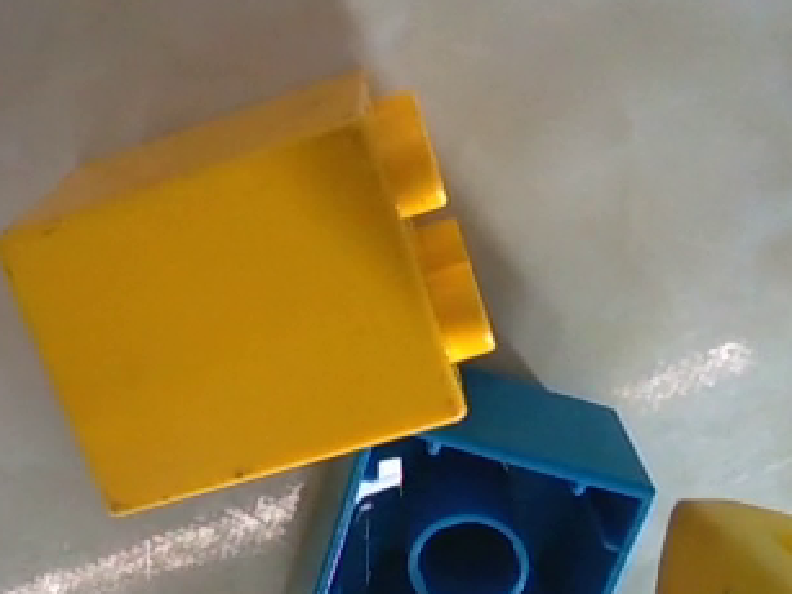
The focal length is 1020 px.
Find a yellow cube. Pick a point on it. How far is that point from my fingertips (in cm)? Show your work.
Where the fingertips would meet: pixel (272, 552), depth ≈ 9.3 cm
Yellow cube: pixel (246, 311), depth ≈ 9.7 cm
Forward = object depth − fingertip depth = 9.7 − 9.3 = 0.4 cm
Right of the fingertips ≈ -0.3 cm
Down from the fingertips ≈ -2.2 cm
Total distance = √(forward² + right² + down²) = √(0.4² + (-0.3)² + (-2.2)²) = 2.3 cm
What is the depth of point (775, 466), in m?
0.130
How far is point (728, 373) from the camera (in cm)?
12.7
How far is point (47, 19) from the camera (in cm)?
12.5
